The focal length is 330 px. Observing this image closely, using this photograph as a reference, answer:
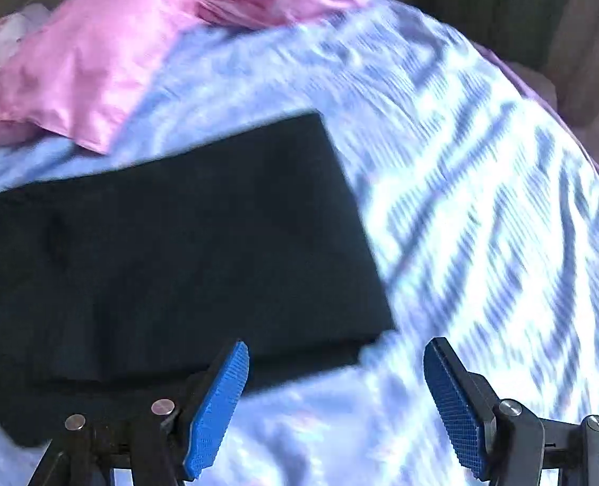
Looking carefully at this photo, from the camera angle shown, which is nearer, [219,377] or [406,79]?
[219,377]

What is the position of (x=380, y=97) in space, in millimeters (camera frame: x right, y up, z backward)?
(87, 164, -331)

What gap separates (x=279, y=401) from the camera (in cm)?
20.8

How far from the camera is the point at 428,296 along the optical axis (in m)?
0.228

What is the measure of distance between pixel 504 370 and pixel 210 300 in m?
0.222

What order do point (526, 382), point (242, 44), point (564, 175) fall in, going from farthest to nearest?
point (242, 44)
point (564, 175)
point (526, 382)

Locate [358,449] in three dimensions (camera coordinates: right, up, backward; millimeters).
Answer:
(37, -140, -185)

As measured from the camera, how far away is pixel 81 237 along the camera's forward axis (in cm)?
26.0

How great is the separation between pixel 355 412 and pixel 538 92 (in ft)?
3.997

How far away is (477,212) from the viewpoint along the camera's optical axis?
0.256 metres

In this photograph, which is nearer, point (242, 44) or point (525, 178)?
point (525, 178)

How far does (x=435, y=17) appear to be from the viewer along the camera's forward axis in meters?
1.304

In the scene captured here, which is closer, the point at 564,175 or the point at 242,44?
the point at 564,175

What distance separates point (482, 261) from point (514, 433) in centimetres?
21.0

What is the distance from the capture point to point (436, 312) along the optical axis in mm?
222

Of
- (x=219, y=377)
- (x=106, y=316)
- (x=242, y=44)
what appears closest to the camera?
(x=219, y=377)

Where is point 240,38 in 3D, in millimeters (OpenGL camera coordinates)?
(-102, 325, -441)

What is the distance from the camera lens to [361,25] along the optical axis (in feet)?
1.427

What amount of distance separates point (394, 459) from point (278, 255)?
0.547ft

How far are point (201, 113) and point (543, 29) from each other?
4.191 feet

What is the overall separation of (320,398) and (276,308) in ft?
0.229

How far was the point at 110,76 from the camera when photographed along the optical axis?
32.2 cm

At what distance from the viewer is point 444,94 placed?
0.327m
